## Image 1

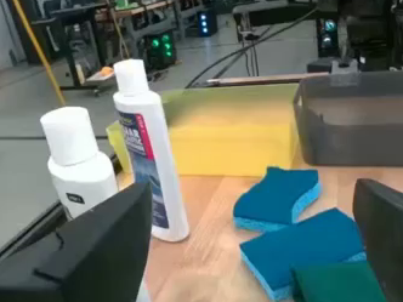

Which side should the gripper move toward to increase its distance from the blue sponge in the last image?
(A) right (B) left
B
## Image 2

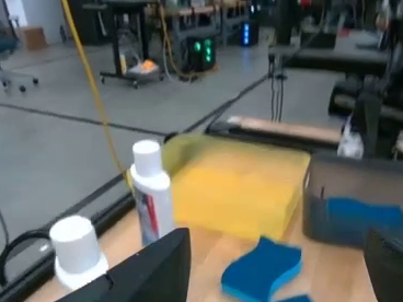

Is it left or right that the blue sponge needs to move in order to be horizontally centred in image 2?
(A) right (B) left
B
